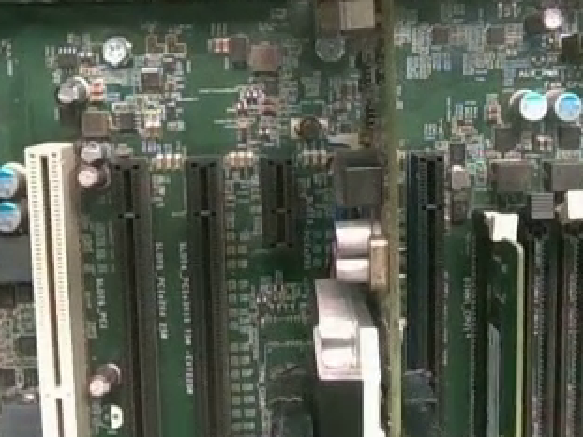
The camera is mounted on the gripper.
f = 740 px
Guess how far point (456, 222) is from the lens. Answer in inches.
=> Approx. 8.4 in.
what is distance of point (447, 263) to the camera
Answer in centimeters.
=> Approx. 21.4 cm.
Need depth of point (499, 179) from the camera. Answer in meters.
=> Approx. 0.206 m.
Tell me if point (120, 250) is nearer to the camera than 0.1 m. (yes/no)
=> No.
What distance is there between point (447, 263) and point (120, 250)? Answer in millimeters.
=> Approx. 93 mm.
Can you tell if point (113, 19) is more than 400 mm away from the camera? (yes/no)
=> No.
